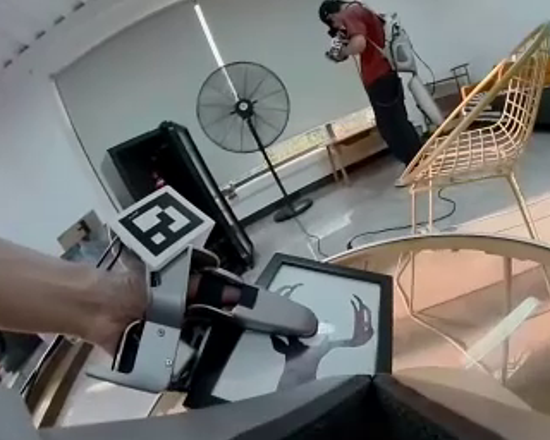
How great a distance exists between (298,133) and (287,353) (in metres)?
2.993

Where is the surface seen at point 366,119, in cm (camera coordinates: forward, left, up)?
(297.5, -105.0, 126.1)

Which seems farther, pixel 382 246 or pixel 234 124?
pixel 234 124

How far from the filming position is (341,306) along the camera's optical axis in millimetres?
248

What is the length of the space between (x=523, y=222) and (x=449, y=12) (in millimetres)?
3172

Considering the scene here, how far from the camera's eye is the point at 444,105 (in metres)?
2.737

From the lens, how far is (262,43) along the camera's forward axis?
2.718 metres

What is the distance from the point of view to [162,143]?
163.7 cm

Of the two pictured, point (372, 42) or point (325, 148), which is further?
point (325, 148)

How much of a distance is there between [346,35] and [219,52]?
1743 mm

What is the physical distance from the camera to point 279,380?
0.203 m

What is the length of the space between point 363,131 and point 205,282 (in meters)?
2.410

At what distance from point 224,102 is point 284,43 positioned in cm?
113.8

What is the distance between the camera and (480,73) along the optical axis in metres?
2.270

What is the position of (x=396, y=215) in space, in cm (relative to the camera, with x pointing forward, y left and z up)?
(142.5, -70.5, 3.7)

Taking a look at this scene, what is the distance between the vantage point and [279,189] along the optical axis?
2920 mm

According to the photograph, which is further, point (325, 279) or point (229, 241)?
point (229, 241)

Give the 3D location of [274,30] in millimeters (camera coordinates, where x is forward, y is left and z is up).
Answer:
(2679, 143, 2085)

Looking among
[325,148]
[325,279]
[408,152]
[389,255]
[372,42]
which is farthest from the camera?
[325,148]

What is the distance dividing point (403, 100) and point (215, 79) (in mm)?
1534

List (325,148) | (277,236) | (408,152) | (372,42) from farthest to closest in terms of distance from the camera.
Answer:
(325,148)
(277,236)
(408,152)
(372,42)

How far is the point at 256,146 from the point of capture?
2419mm

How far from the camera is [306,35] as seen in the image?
2.702 metres
